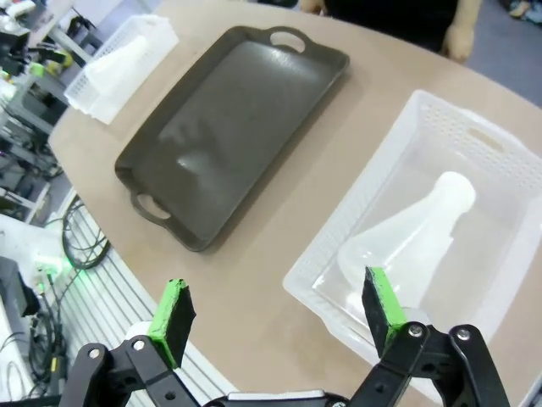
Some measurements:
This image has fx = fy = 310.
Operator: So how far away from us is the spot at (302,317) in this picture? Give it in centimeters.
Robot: 37 cm
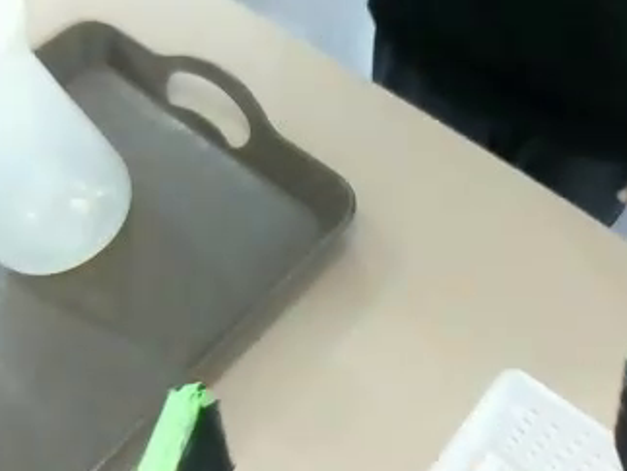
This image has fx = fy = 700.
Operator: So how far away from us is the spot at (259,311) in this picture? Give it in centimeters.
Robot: 39 cm
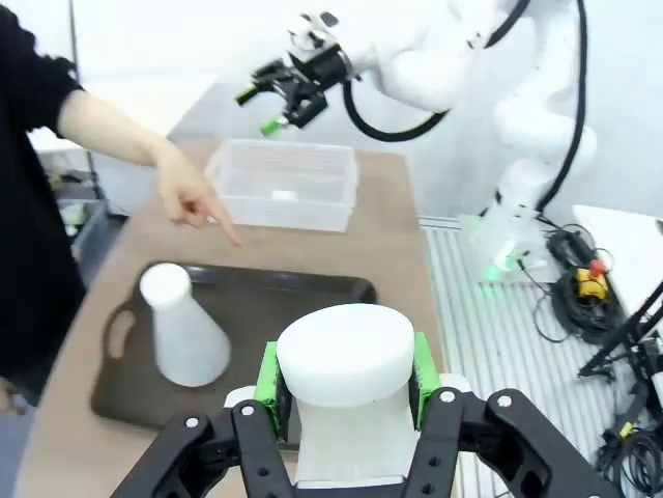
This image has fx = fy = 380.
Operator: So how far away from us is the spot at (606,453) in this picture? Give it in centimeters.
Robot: 54 cm
